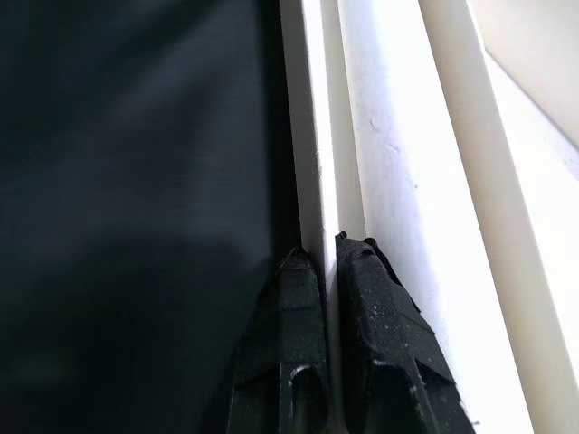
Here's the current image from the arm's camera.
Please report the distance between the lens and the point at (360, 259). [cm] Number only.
8.2
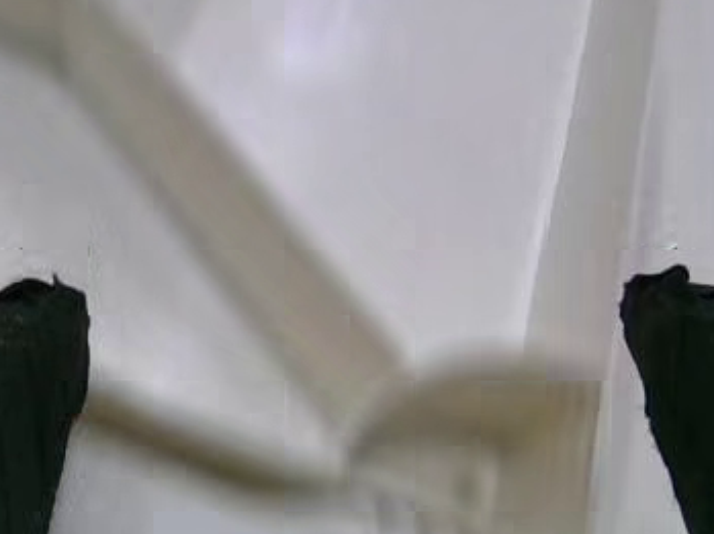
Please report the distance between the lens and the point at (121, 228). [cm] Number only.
16.0
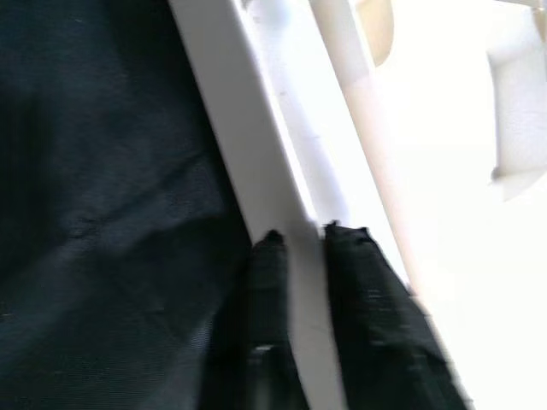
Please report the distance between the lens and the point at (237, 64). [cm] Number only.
9.7
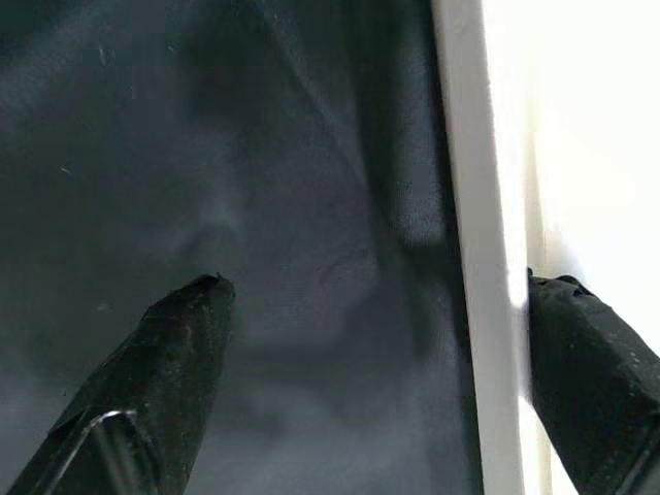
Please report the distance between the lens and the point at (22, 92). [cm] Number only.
12.0
